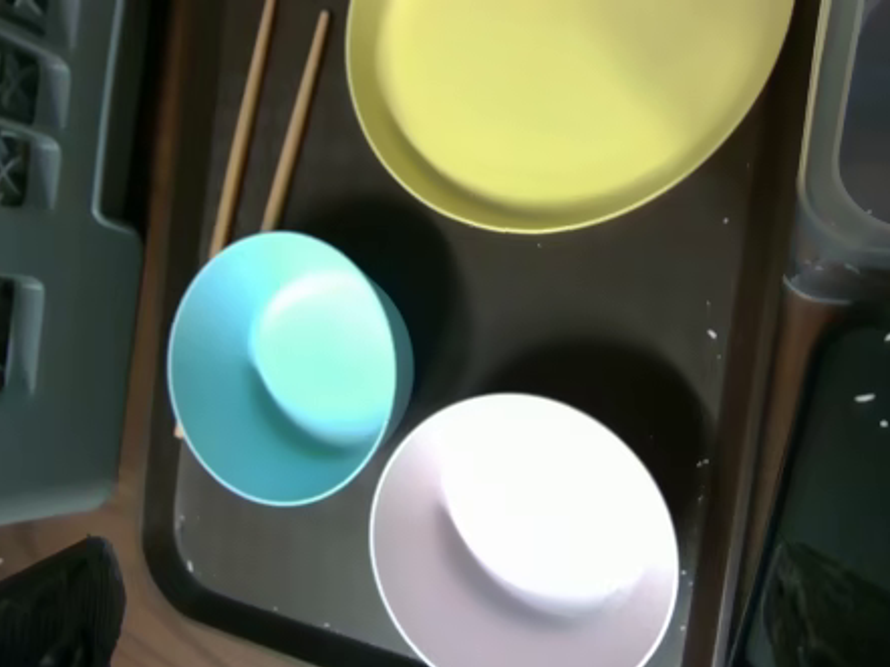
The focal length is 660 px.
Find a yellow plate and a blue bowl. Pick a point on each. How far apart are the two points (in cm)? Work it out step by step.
Yellow plate: at (542, 101), depth ≈ 28.5 cm
Blue bowl: at (290, 363), depth ≈ 33.5 cm
Difference across the image ≈ 16.6 cm
Depth difference = 33.5 - 28.5 = 5.0 cm
Total distance = sqrt(difference across the image^2 + depth difference^2) = sqrt(16.6^2 + 5.0^2) = 17.3 cm
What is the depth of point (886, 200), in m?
0.232
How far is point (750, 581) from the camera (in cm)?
25.4
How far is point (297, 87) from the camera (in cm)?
33.3
